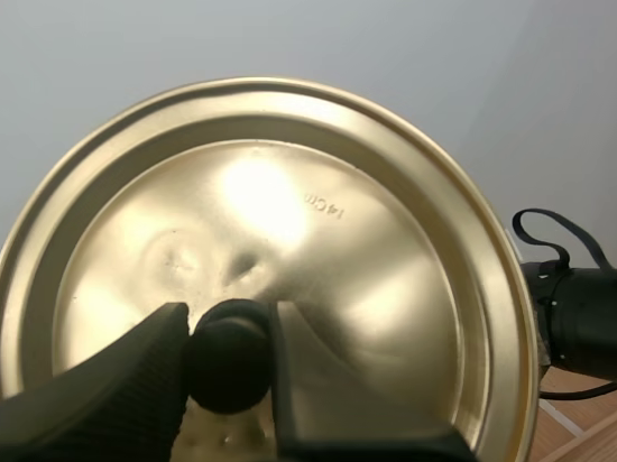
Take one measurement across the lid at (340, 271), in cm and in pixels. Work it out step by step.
Physical span ≈ 15.9 cm
Opposite edges: (17, 222), (529, 300)
Span in pixels = sqrt((529 - 17)^2 + (300 - 222)^2) = 518 px
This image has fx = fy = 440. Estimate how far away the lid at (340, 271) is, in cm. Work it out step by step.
Distance from the camera = focal length * physical span / span in pixels = 440 * 15.9 / 518 = 13.5 cm
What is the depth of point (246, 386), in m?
0.112
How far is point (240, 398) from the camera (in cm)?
11.1
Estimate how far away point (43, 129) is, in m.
0.408
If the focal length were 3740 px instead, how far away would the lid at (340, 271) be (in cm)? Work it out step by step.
Distance from the camera = focal length * physical span / span in pixels = 3740 * 15.9 / 518 = 114.8 cm
